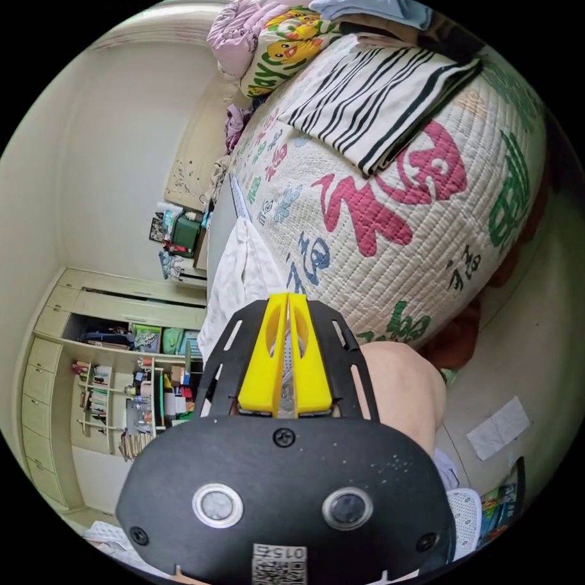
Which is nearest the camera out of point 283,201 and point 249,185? Closer: point 283,201
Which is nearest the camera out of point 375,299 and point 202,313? Closer: point 375,299
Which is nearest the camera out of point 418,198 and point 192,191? Closer: point 418,198
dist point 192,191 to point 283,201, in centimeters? Close to 228 cm.
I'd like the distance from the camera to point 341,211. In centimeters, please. Close to 21 cm.
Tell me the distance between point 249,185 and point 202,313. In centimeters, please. About 264 cm.
